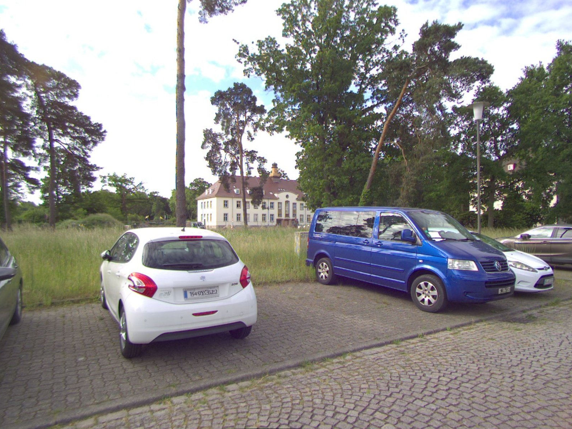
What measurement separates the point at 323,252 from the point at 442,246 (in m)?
3.09

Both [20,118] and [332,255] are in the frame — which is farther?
[20,118]

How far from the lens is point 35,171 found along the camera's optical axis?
37.4 m

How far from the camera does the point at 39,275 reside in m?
7.79

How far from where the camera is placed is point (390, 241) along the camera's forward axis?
24.0ft

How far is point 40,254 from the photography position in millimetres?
9936

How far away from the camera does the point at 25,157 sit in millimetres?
40630

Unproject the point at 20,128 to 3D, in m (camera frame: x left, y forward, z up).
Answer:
(33.48, 42.96, 10.44)

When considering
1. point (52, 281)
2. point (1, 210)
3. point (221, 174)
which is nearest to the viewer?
point (52, 281)

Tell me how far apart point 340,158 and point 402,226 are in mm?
34369

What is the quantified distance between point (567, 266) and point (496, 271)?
30.8 ft

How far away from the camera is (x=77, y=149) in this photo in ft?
142

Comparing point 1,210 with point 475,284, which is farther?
point 1,210

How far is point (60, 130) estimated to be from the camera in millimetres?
37828

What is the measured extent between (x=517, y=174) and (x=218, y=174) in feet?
123

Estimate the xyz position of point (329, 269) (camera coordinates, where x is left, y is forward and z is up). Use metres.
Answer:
(-1.09, 8.92, -1.32)

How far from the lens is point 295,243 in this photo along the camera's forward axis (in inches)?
441

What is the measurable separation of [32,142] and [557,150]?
65.5 meters

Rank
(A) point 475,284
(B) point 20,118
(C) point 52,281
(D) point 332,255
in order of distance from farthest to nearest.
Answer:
(B) point 20,118, (D) point 332,255, (C) point 52,281, (A) point 475,284

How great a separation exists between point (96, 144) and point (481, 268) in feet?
145

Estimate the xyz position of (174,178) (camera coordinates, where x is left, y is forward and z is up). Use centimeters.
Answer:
(542, 1682, 168)

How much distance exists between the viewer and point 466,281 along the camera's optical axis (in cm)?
621

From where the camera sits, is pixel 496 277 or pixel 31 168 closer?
pixel 496 277
